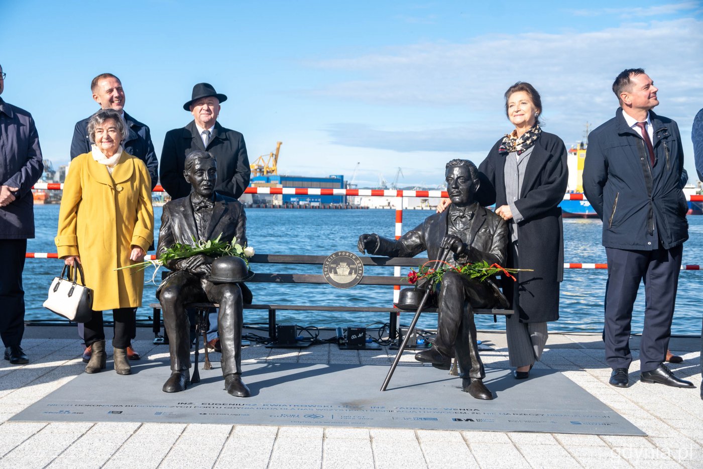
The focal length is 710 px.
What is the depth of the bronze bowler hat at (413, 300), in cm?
459.4
